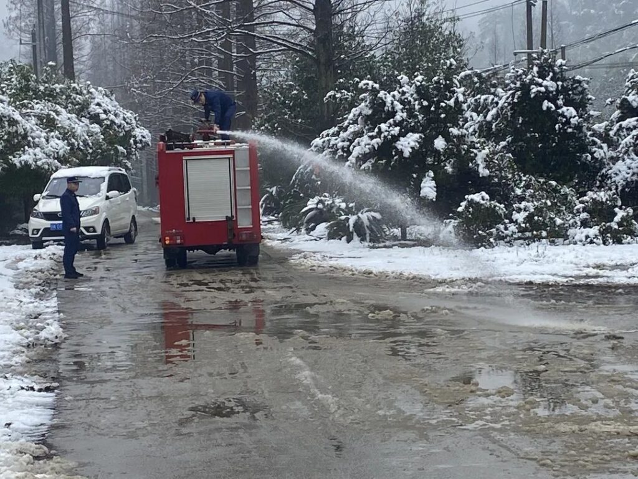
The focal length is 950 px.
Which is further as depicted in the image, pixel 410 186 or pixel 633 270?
pixel 410 186

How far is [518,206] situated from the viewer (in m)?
18.7

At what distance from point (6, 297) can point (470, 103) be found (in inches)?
462

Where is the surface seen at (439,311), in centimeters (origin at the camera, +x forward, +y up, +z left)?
(1187, -90, -151)

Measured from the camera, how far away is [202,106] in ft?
63.3

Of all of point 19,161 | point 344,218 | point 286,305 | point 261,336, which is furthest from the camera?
point 19,161

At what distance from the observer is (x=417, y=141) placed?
1933 centimetres

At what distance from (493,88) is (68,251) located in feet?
38.2

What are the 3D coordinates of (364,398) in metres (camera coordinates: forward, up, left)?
(7.68, -1.29, -0.37)

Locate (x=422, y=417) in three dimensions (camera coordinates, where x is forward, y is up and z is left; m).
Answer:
(7.08, -1.33, -0.77)

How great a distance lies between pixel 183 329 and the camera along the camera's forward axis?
1117 centimetres

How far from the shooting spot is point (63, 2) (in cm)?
4488

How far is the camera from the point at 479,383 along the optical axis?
806 centimetres

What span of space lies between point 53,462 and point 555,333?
591 cm

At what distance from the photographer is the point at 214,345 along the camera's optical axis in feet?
33.1

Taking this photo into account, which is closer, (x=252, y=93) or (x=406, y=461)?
(x=406, y=461)

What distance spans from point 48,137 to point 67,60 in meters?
17.3

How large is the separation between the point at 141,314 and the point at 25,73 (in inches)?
843

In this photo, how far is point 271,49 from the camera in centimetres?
2652

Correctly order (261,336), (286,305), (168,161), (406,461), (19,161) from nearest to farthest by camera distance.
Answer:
(406,461)
(261,336)
(286,305)
(168,161)
(19,161)

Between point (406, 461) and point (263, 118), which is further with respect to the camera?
point (263, 118)

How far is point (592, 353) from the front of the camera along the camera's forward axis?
9.16 m

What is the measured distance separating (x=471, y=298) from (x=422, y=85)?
26.5 feet
